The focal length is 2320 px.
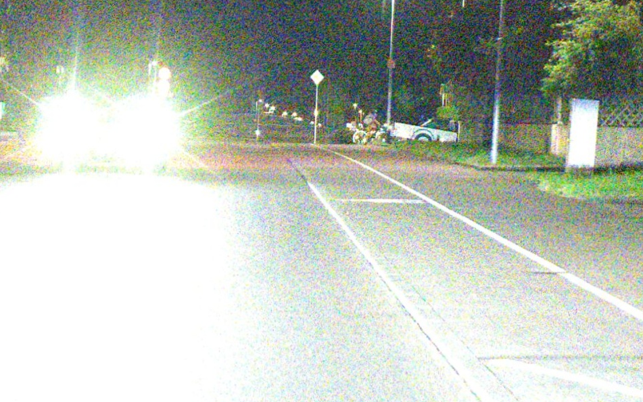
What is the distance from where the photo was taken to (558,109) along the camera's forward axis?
60.0 metres

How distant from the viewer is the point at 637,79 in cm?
4979

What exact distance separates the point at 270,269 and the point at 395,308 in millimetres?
3606

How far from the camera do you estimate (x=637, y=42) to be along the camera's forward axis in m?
49.6

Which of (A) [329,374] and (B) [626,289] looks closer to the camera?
(A) [329,374]

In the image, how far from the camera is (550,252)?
76.6 ft

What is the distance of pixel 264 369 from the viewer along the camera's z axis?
1297cm

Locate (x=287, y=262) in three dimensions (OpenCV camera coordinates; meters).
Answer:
(-0.31, 0.57, 21.39)

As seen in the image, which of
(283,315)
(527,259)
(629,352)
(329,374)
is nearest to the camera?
(329,374)

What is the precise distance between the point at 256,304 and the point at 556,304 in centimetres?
221

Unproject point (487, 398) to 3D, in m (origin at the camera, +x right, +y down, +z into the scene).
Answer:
(0.85, 1.01, 11.98)

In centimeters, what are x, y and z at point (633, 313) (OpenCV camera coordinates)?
(223, 79, 1663)

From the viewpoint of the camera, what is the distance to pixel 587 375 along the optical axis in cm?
1261

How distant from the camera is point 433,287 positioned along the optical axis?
61.0 ft

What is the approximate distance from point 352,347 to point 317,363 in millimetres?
1021

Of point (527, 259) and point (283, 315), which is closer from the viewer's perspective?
point (283, 315)

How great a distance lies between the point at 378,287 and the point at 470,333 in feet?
12.4

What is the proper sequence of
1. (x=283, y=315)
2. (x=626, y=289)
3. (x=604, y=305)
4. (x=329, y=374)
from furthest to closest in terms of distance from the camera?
(x=626, y=289)
(x=604, y=305)
(x=283, y=315)
(x=329, y=374)

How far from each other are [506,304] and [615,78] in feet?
109

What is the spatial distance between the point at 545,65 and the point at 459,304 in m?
42.6

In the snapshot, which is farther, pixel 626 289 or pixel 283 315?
pixel 626 289

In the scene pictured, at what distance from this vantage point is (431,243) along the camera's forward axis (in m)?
24.2

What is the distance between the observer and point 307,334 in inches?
590
